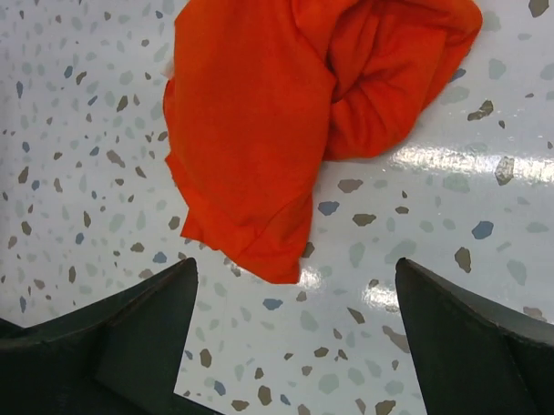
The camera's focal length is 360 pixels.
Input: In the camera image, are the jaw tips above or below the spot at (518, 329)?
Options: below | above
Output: above
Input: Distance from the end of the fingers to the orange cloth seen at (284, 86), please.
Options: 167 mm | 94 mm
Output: 167 mm
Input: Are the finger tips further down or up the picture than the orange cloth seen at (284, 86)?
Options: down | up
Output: down
